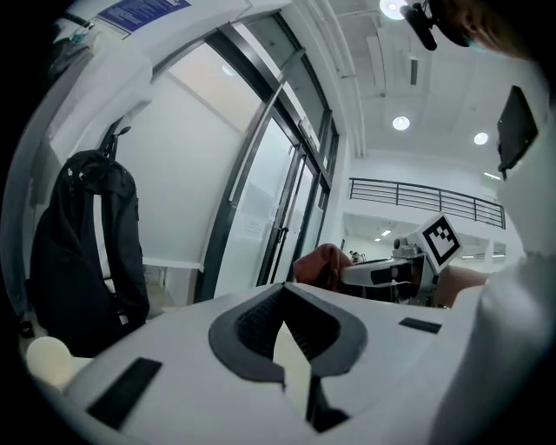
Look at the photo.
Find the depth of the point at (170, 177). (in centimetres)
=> Close to 69.3 centimetres.
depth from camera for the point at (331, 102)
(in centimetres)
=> It's roughly 251.4 centimetres from the lens.
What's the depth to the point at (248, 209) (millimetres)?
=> Its depth is about 1273 millimetres.
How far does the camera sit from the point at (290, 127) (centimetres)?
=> Its depth is about 153.8 centimetres.
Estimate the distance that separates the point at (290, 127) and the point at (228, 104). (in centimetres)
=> That's roughly 92.1 centimetres.
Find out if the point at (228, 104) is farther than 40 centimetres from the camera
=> Yes.
